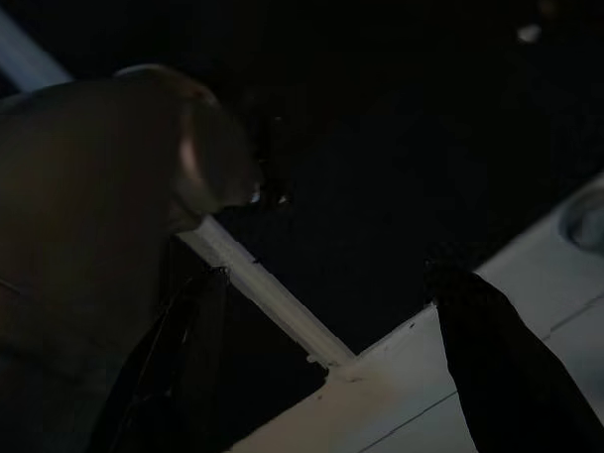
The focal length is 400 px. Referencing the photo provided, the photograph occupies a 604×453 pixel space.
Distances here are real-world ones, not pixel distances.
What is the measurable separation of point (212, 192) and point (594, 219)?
1.847 feet

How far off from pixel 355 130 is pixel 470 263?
261 mm

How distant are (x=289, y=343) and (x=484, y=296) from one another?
59.4cm

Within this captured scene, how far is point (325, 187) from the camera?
1.781 ft

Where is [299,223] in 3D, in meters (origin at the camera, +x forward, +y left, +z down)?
(0.560, 0.004, -0.004)

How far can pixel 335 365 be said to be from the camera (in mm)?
680

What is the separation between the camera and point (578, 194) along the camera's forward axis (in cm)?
56.0

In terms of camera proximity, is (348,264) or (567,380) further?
(348,264)

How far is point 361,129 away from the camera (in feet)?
1.67

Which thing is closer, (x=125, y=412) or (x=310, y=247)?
(x=125, y=412)

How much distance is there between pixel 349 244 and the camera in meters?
0.58

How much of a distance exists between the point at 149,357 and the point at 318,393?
68.0cm

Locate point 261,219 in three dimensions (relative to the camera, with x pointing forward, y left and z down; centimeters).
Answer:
(55.5, 5.6, -1.0)

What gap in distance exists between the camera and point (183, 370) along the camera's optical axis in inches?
2.98

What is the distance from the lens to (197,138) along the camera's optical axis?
241 millimetres

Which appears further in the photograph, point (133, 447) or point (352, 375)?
point (352, 375)

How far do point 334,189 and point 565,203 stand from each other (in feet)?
1.06

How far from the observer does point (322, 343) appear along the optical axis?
66.2cm

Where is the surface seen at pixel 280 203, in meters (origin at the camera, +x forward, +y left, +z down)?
(0.546, 0.030, -0.031)

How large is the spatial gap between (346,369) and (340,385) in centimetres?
3.6

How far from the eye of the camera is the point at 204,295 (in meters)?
0.09
